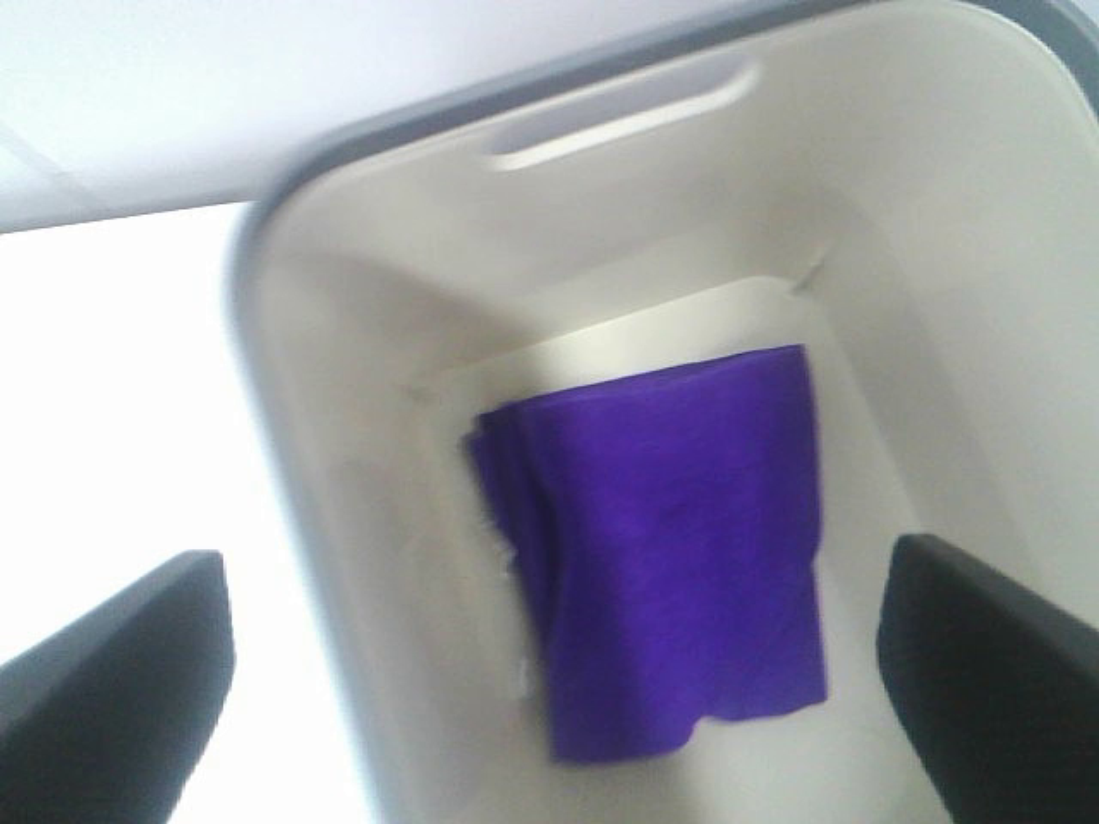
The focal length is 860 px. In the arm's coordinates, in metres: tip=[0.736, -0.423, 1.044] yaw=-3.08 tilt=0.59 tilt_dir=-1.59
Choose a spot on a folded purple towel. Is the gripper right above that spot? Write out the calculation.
Folded purple towel: at (670, 550)
Spot straight below the gripper: (501, 588)
Gap right in the image ≈ 0.076 m
Gap up in the image ≈ 0.017 m
Image right, in the arm's axes = (cos(yaw), sin(yaw)) = (cos(-3.08), sin(-3.08)) = (-0.998, -0.062)
Image up, in the arm's axes = (-sin(yaw), cos(yaw)) = (0.062, -0.998)
Move = gap right × image right + gap up × image up = 0.076 × (-0.998, -0.062) + 0.017 × (0.062, -0.998) = (-0.075, -0.022) m
Goal = tip + move = (0.736, -0.423) + (-0.075, -0.022) = (0.661, -0.445) m
Distance to move = √((-0.075)² + (-0.022)²) = 0.078 m
Lined up (within 0.02 m)? 0.078 ≥ 0.02, so no
